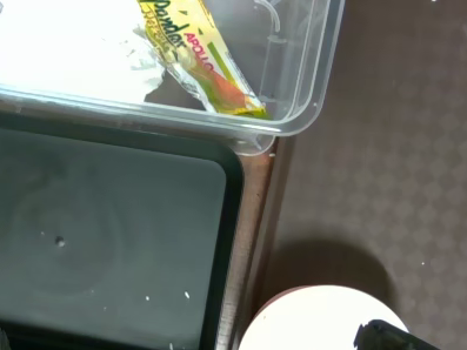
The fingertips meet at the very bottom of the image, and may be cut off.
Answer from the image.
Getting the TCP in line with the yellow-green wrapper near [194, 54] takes 1.2 centimeters right and 5.0 centimeters up.
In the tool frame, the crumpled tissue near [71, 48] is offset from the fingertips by 7.6 centimeters left, 5.5 centimeters up and 22.1 centimeters forward.
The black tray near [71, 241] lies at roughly 30.9 centimeters from the camera.
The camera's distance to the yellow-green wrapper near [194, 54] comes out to 27.5 centimeters.
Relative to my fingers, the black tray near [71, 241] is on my left.
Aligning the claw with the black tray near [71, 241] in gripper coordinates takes 8.7 centimeters left and 8.9 centimeters down.
